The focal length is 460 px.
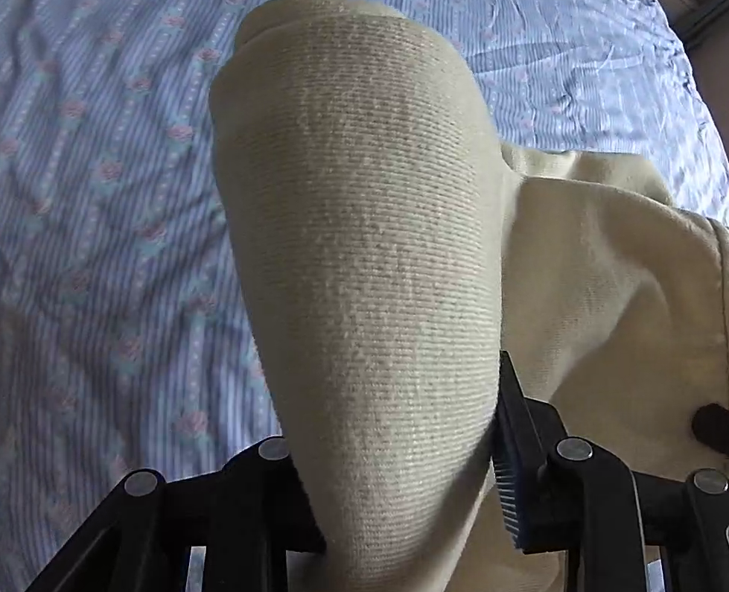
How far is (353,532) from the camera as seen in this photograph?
0.239 ft

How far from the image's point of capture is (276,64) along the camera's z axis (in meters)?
0.071

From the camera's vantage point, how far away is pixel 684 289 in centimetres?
16.4

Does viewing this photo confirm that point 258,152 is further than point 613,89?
No

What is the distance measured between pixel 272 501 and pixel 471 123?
81 mm

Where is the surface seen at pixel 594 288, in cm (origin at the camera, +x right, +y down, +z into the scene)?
(9.0, -0.2, 16.4)

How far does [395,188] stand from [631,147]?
25.05 inches

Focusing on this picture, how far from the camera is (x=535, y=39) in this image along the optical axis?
0.539 metres

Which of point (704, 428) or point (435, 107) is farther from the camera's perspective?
point (704, 428)

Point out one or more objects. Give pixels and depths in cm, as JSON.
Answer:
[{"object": "cream pants", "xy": [371, 220], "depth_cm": 7.3}]

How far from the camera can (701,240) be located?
0.160 meters

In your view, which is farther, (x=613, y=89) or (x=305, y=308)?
(x=613, y=89)

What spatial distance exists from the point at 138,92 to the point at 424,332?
363mm

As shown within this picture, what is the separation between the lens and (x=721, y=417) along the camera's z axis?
15.5cm

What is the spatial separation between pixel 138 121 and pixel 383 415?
34.6 cm

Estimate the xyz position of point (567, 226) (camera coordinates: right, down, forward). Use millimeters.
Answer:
(77, -26, 162)

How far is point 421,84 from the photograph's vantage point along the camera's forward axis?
75 millimetres

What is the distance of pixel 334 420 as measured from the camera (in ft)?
0.238
